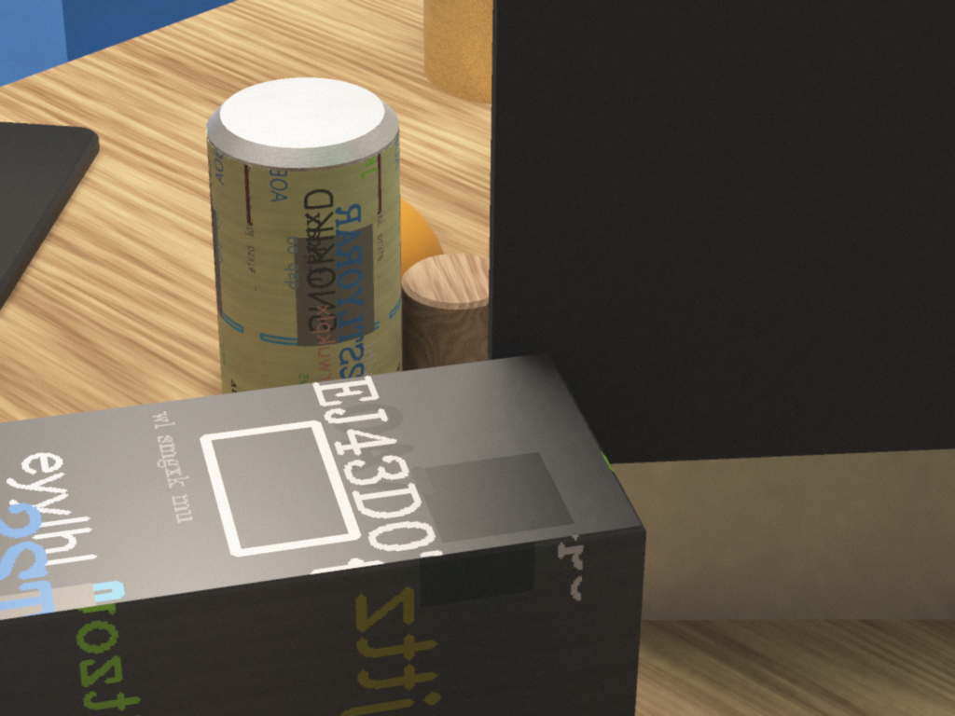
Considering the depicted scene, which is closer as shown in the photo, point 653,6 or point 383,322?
point 653,6

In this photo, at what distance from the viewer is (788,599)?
2.030 ft

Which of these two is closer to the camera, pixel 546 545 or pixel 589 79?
pixel 546 545

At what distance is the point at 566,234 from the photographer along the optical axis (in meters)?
0.430

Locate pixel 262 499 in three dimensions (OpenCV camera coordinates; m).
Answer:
(-0.039, 0.025, 0.392)

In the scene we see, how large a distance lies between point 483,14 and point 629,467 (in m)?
0.350

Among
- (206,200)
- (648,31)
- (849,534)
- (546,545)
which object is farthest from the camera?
(206,200)

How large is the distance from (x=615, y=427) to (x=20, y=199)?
42.5 cm

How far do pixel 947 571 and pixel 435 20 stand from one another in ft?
1.290

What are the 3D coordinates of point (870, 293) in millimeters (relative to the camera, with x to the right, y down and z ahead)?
(80, -13, 443)

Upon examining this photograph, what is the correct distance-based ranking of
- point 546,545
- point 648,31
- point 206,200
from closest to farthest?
1. point 546,545
2. point 648,31
3. point 206,200

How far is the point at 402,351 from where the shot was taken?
0.648 meters

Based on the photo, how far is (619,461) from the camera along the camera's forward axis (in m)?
0.460

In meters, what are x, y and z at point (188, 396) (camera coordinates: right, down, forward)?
(-0.096, 0.013, 0.720)

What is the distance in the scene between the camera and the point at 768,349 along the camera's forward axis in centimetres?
44.8

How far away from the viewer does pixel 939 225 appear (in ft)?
1.431

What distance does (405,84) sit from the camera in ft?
3.062

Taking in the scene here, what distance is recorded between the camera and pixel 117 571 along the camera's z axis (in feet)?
1.224

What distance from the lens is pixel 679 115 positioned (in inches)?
16.46

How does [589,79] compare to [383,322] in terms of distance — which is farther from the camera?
[383,322]

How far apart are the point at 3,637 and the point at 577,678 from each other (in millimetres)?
105

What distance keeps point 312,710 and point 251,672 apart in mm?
15

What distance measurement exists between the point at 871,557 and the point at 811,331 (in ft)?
0.592
